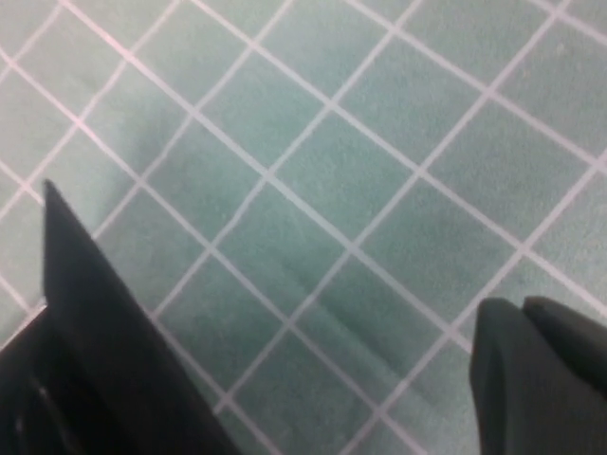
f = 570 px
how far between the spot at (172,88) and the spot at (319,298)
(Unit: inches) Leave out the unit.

4.9

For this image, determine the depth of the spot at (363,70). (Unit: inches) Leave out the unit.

10.1

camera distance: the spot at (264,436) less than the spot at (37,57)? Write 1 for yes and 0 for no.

1

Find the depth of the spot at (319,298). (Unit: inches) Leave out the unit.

9.6

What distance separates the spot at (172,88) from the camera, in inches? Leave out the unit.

11.0

